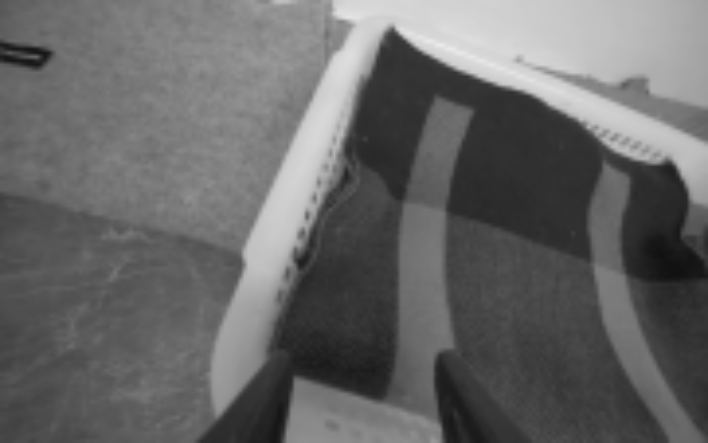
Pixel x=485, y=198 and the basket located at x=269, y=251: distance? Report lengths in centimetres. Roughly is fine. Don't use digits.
fifteen centimetres

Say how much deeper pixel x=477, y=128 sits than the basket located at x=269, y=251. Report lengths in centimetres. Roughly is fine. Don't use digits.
eight centimetres

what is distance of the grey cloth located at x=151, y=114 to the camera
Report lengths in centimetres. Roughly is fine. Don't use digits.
twenty centimetres

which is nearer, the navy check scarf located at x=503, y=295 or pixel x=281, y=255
pixel x=281, y=255

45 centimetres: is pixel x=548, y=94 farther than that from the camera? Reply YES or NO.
NO

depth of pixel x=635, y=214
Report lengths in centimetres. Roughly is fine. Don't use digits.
twenty centimetres

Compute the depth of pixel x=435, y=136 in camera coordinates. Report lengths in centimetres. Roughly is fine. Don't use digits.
eighteen centimetres

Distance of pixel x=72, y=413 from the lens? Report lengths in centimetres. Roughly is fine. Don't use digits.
sixteen centimetres

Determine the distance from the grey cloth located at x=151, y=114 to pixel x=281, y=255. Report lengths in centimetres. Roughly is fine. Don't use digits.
eighteen centimetres

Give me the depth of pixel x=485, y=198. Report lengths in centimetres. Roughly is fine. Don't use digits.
eighteen centimetres

